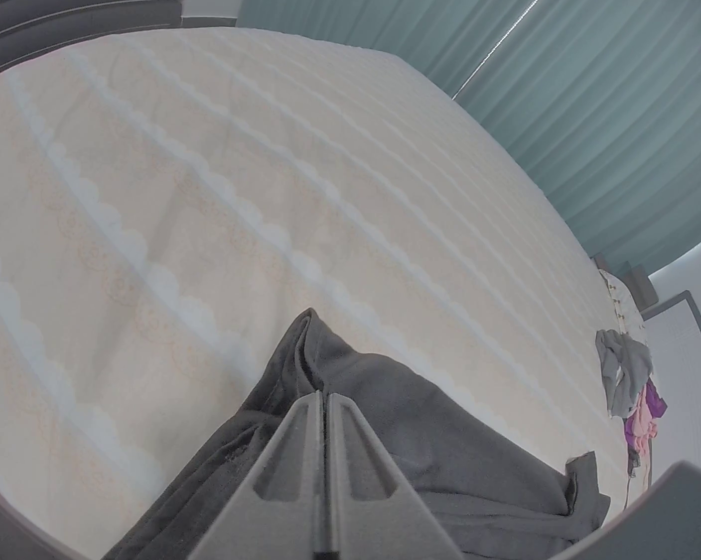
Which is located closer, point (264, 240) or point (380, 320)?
point (264, 240)

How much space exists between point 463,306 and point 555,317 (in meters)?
0.288

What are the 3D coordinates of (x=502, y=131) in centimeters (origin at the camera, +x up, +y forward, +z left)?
(81.4, 120.4, -86.5)

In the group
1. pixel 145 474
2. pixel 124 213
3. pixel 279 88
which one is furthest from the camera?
pixel 279 88

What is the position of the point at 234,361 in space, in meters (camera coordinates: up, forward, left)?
(-0.045, 0.129, 0.062)

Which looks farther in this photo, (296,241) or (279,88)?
(279,88)

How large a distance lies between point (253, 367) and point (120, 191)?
0.472 ft

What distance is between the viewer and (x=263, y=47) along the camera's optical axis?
1.094 feet

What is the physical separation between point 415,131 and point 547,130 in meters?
1.284

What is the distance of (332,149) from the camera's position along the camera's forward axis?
262 millimetres

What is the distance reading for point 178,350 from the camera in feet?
0.376

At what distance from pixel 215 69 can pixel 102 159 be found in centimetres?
21.3

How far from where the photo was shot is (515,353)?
27.4 cm

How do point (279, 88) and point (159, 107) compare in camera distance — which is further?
point (279, 88)

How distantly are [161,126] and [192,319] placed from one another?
0.176 m

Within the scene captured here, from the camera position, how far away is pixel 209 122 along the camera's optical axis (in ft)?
0.635

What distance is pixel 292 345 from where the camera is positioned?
0.140m

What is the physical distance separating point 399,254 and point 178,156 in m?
0.207

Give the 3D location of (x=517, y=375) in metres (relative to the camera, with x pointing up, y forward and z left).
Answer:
(-0.108, 0.259, -0.191)

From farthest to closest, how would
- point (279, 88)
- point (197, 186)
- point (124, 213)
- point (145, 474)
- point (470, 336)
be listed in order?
point (279, 88), point (470, 336), point (197, 186), point (124, 213), point (145, 474)

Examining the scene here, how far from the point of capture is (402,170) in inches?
12.61

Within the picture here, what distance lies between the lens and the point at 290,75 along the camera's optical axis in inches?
12.24

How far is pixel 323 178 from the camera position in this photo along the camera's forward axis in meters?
0.232
